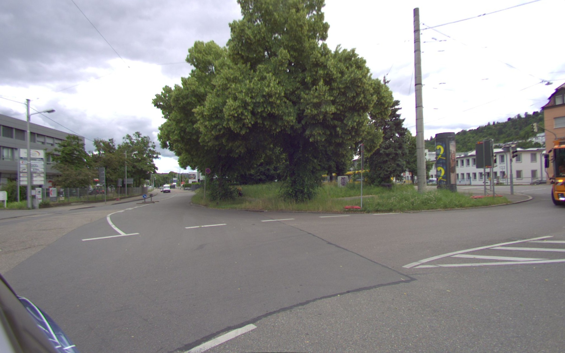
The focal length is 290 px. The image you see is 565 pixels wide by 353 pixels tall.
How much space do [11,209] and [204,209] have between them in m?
16.5

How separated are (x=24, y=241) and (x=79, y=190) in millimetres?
33411

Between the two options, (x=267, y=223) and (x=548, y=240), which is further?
(x=267, y=223)

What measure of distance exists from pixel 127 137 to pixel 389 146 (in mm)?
64561

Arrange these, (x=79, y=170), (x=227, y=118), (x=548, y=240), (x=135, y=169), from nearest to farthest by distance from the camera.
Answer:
(x=548, y=240), (x=227, y=118), (x=79, y=170), (x=135, y=169)

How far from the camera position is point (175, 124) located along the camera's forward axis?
74.5ft

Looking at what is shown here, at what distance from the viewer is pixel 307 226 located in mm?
10558

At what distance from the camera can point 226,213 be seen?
56.8 ft

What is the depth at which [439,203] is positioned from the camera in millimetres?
16216

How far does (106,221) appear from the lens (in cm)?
1410

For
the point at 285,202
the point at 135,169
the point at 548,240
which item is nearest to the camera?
the point at 548,240

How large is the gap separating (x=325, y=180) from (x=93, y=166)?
119ft

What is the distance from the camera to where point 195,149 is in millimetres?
30559

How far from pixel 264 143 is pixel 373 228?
44.6ft

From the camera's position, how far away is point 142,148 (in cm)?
7102

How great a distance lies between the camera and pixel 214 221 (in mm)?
13061

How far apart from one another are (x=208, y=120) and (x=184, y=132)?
30.6 feet

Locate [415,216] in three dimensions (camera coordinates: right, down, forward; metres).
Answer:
(6.12, 1.76, 13.04)

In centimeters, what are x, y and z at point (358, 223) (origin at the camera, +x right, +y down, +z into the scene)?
(302, 175, 1104)

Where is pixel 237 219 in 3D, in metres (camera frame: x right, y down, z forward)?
(-1.87, 1.98, 13.69)

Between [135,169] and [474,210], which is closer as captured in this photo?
[474,210]

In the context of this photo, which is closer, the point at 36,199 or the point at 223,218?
the point at 223,218

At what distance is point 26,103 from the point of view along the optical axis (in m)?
25.0
